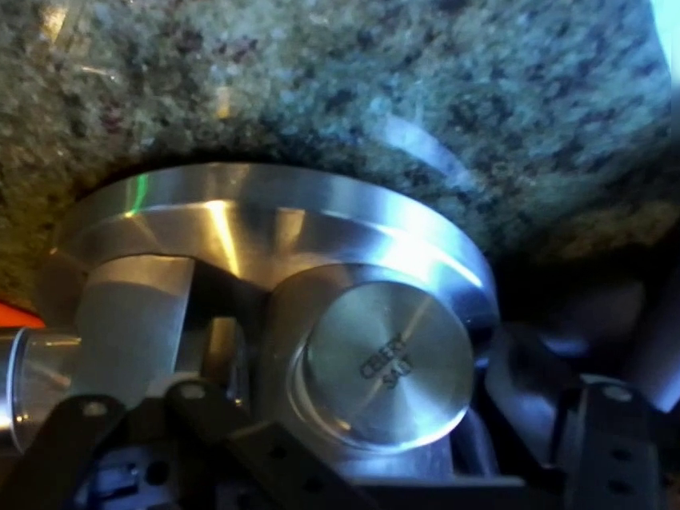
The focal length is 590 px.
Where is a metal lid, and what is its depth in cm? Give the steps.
Pixel: (386, 382)
Edge pixels: (306, 347), (472, 388)
Apparent span = √((472 - 306)² + (388 - 347)²) = 171 px
Real span ≈ 4.6 cm
Depth = focal length · real span / apparent span = 590 · 4.6 / 171 = 15.9 cm
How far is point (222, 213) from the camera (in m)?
0.18
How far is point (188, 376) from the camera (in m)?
0.18
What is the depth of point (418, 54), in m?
0.16
